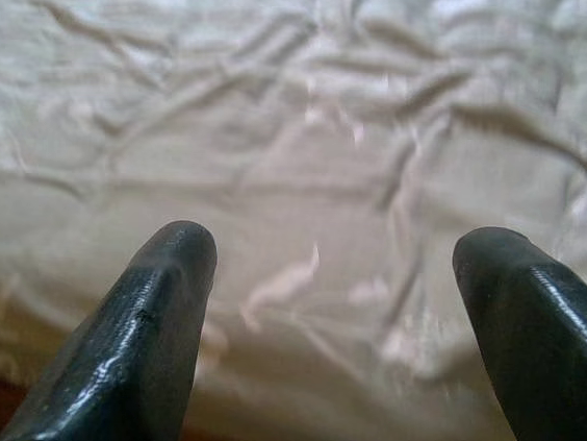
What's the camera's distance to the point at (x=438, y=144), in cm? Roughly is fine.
39 centimeters
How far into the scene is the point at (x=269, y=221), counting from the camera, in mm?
363 millimeters
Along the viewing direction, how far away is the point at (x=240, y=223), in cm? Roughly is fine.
36 centimeters
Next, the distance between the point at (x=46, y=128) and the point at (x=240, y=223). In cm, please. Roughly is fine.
24 centimeters
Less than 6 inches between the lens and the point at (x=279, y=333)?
no
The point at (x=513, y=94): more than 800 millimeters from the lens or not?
no
